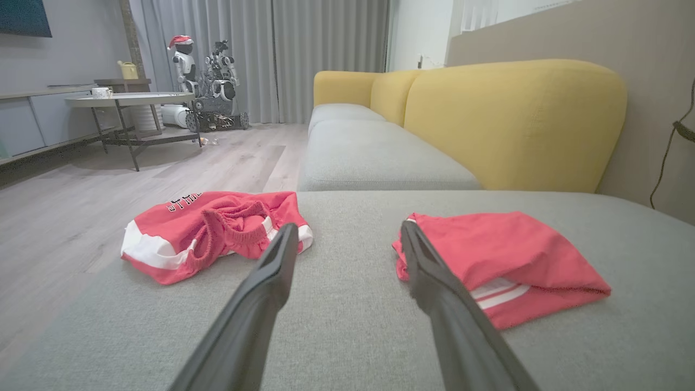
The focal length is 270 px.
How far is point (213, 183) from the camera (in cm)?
158.6
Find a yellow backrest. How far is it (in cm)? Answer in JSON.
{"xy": [524, 117], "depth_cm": 70.5}
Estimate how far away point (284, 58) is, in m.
3.379
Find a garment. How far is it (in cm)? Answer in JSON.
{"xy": [213, 224], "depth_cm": 32.4}
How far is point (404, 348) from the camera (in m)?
0.248
